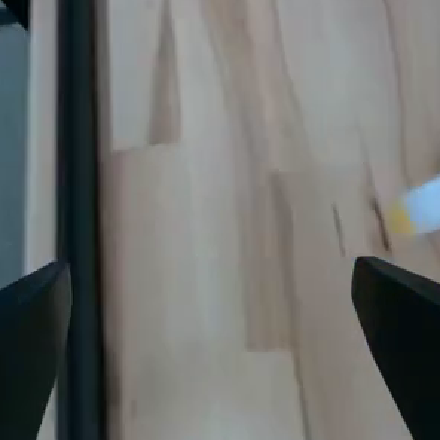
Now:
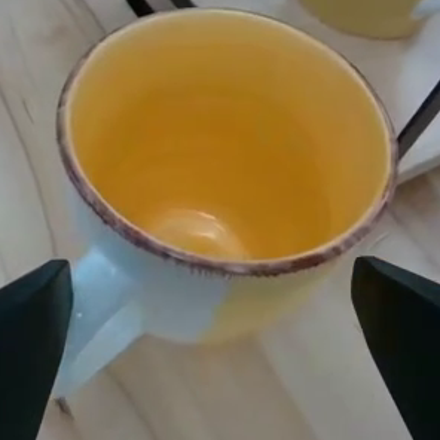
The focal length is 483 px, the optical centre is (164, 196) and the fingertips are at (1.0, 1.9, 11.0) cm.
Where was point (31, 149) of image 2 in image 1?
[400, 44]
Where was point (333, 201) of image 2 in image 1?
out of view
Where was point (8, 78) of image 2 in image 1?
out of view
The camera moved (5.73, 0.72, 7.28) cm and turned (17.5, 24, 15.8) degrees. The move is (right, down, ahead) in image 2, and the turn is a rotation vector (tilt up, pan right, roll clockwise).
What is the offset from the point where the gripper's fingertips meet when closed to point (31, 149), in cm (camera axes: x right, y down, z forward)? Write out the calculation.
Match in image 1: (400, 44)
Lens distortion: small
Corrected for the turn = (400, 44) rotated by (-17.5, -24, -15.8) degrees = (153, 179)
Disparity in x = 153 - 31 = 122 px
Pixels from centre = 153 - 164 = -11 px
Depth = (focal length * move right - pixels from centre * move ahead) / disparity = (483 * 5.73 - (-11) * 7.28) / 122 = (2767.59 - (-80.08)) / 122 = 2847.67 / 122 = 23.3 cm
Right of the camera = (x - centre x) * depth / focal length = (31 - 164) * 23.3 / 483 = -6.4 cm
Down from the camera = (y - centre y) * depth / focal length = (149 - 196) * 23.3 / 483 = -2.3 cm
Offset = (right, down, depth) - fingertips = (-6.4, -2.3, 23.3) - (1.0, 1.9, 11.0) = (-7.4, -4.2, 12.3) cm
Between the fingers? no
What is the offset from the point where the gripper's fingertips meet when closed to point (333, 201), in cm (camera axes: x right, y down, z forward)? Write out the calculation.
Match in image 1: out of view, so can't triangulate
Estimated depth: about 11.7 cm
Right of the camera = (x - centre x) * depth / focal length = (333 - 164) * 11.7 / 483 = 4.1 cm
Down from the camera = (y - centre y) * depth / focal length = (201 - 196) * 11.7 / 483 = 0.1 cm
Offset = (right, down, depth) - fingertips = (4.1, 0.1, 11.7) - (1.0, 1.9, 11.0) = (3.1, -1.8, 0.7) cm
Between the fingers? maybe
